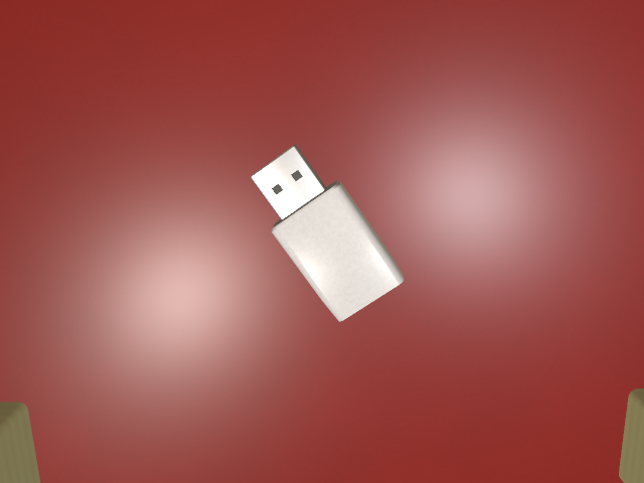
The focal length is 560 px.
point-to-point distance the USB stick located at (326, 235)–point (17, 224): 7.5 centimetres
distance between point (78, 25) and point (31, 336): 7.6 centimetres
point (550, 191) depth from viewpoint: 12.6 centimetres
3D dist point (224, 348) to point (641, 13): 12.0 centimetres
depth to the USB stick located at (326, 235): 12.2 centimetres
